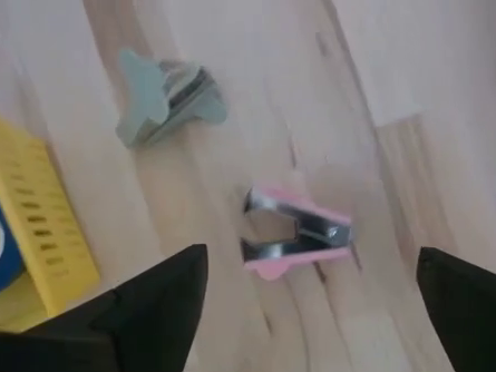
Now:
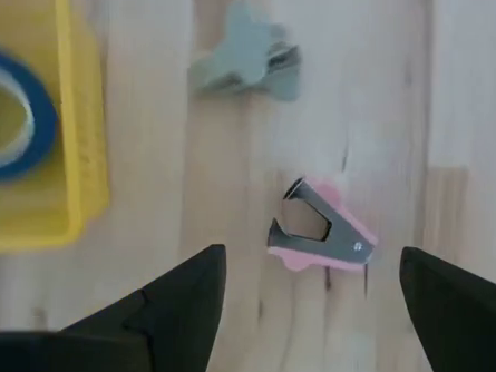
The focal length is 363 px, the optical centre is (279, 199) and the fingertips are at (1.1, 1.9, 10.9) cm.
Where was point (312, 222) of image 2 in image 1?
[281, 224]
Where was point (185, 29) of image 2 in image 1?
[105, 95]
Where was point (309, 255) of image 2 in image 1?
[285, 258]
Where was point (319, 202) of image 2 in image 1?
[277, 205]
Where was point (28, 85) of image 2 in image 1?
out of view
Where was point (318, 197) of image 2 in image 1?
[274, 201]
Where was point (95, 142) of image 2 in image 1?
[60, 226]
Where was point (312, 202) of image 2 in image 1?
[270, 207]
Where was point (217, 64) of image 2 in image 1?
[133, 117]
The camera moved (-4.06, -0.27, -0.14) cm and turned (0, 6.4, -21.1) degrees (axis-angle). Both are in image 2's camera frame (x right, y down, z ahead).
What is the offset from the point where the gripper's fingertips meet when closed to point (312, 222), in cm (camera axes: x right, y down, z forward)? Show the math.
Match in image 1: (281, 224)
Lens distortion: small
With the camera's turn undone = (281, 224) rotated by (0, -6.4, 21.1) degrees = (232, 216)
Shift in x = 232 - 312 = -80 px
Pixels from centre = 232 - 279 = -47 px
Depth = (focal length * move right - pixels from centre * move ahead) / shift = (363 * (-4.06) - (-47) * (-0.14)) / (-80) = (-1473.78 - 6.58) / (-80) = -1480.36 / (-80) = 18.5 cm
Right of the camera = (x - centre x) * depth / focal length = (312 - 279) * 18.5 / 363 = 1.7 cm
Down from the camera = (y - centre y) * depth / focal length = (222 - 199) * 18.5 / 363 = 1.2 cm
From the fingertips = (right, down, depth) - fingertips = (1.7, 1.2, 18.5) - (1.1, 1.9, 10.9) = (0.6, -0.7, 7.6) cm
Between the fingers? no
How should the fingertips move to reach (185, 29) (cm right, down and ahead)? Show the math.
Match in image 1: (105, 95)
Lens distortion: small
With the camera's turn undone = (105, 95) rotated by (0, -6.4, 21.1) degrees = (106, 23)
Shift in x = 106 - 185 = -79 px
Pixels from centre = 106 - 279 = -173 px
Depth = (focal length * move right - pixels from centre * move ahead) / shift = (363 * (-4.06) - (-173) * (-0.14)) / (-79) = (-1473.78 - 24.22) / (-79) = -1498 / (-79) = 19.0 cm
Right of the camera = (x - centre x) * depth / focal length = (185 - 279) * 19.0 / 363 = -4.9 cm
Down from the camera = (y - centre y) * depth / focal length = (29 - 199) * 19.0 / 363 = -8.9 cm
From the fingertips = (right, down, depth) - fingertips = (-4.9, -8.9, 19.0) - (1.1, 1.9, 10.9) = (-6.0, -10.8, 8.1) cm
Between the fingers? no
